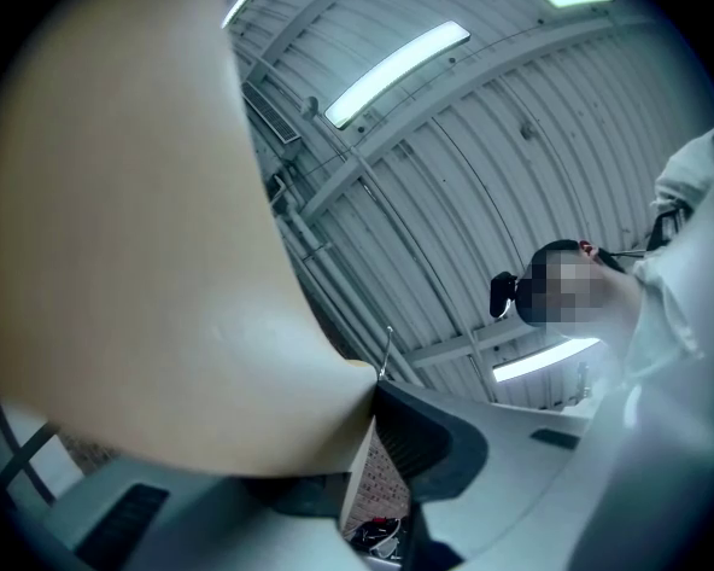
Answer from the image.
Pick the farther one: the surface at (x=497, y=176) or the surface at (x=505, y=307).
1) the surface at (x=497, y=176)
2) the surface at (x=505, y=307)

1

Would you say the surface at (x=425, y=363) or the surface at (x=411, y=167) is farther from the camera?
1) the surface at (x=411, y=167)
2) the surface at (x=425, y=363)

2

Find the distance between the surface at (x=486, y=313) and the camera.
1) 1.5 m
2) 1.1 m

1

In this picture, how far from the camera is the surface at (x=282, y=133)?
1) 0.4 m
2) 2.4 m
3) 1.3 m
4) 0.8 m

3

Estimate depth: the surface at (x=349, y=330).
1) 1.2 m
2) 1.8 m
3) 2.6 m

2

